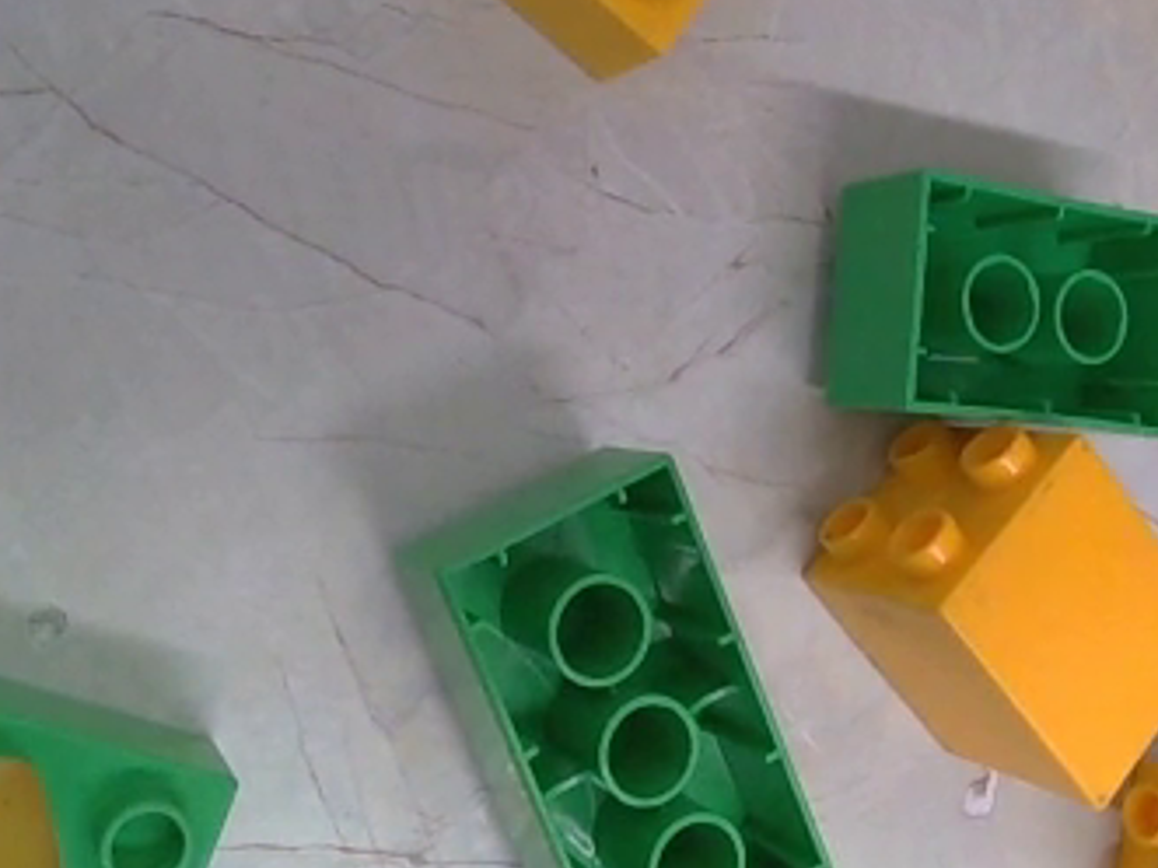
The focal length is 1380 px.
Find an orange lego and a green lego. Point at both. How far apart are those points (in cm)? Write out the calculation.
Orange lego: pixel (1005, 579), depth ~ 17.2 cm
Green lego: pixel (988, 299), depth ~ 19.2 cm
Gap in the image plane ~ 3.6 cm
Depth gap = 19.2 - 17.2 = 2.0 cm
Distance = sqrt(gap in the image plane**2 + depth gap**2) = sqrt(3.6**2 + 2.0**2) = 4.1 cm
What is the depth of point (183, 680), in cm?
16.1
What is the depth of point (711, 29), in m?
0.193
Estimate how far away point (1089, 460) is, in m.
0.178
